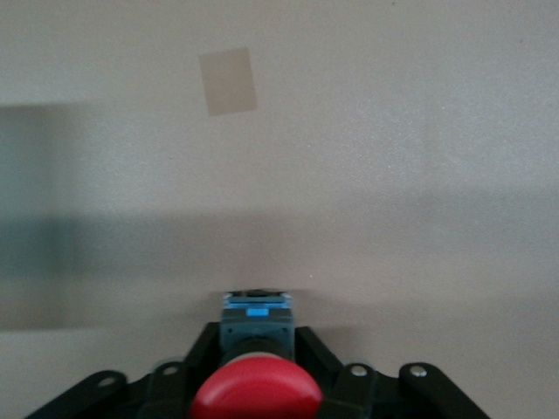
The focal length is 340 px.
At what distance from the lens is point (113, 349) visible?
170 mm

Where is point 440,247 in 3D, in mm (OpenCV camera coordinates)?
(78, 17, 167)

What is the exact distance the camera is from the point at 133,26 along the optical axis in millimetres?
161

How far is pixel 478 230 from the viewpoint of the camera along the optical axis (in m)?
0.166

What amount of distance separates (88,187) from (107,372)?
0.093m

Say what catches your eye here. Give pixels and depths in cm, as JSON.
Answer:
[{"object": "red button", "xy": [255, 395], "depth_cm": 9.7}]

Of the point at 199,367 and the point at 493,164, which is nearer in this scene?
the point at 199,367

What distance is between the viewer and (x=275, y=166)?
0.541 ft

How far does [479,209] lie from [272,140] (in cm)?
10.7

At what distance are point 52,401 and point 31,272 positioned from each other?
93 mm

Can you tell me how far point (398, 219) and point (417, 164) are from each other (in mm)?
28

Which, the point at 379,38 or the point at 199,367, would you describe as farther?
the point at 379,38

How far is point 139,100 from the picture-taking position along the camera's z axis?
16.3 centimetres

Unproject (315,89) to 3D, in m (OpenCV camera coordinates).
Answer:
(0.016, -0.060, 0.162)

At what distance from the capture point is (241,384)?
98mm

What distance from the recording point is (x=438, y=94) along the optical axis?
0.163 meters

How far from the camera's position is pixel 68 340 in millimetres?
170

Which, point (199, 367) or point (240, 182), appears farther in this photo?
point (240, 182)
